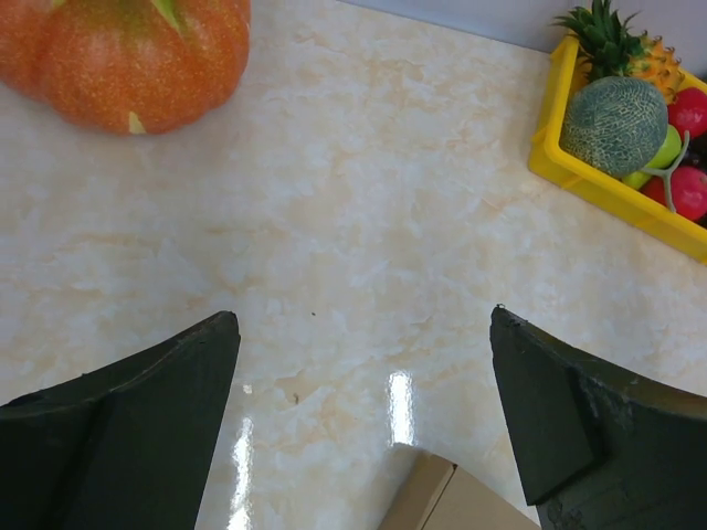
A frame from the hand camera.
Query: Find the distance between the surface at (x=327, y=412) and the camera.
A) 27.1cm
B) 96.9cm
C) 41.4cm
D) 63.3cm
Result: C
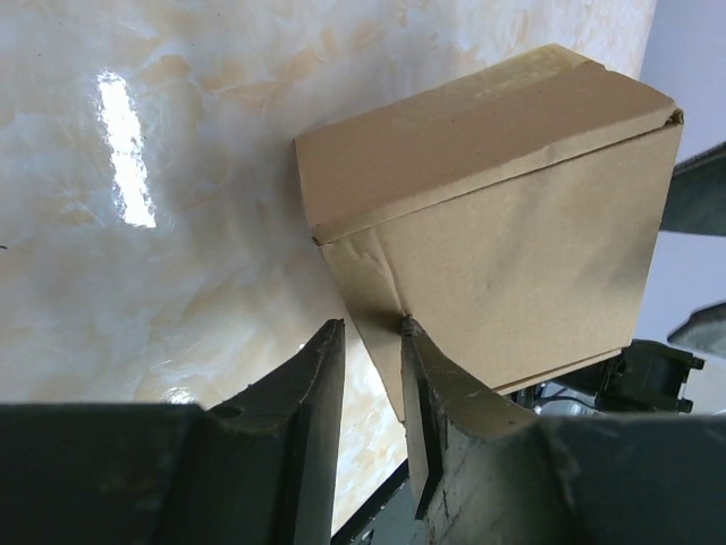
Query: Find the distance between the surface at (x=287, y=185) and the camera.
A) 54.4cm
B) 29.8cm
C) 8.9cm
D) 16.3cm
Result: D
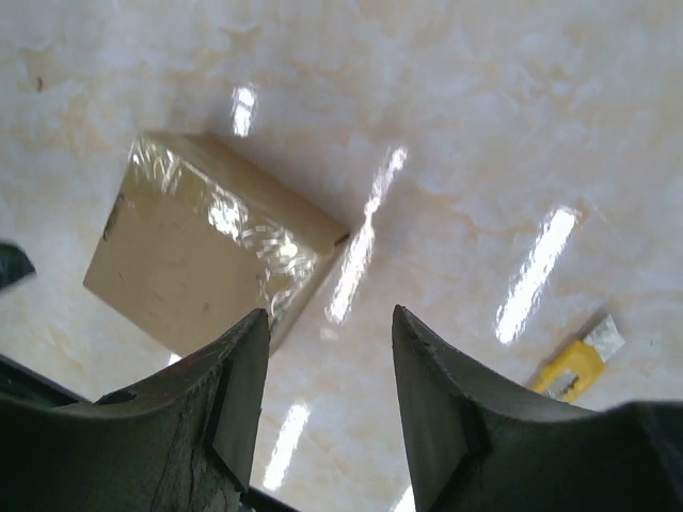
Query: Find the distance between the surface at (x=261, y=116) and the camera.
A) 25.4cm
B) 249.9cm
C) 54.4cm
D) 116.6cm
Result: A
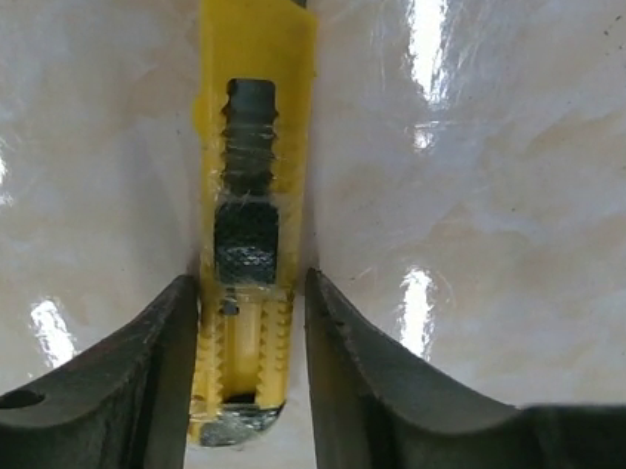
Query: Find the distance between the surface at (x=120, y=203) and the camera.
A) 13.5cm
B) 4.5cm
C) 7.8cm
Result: A
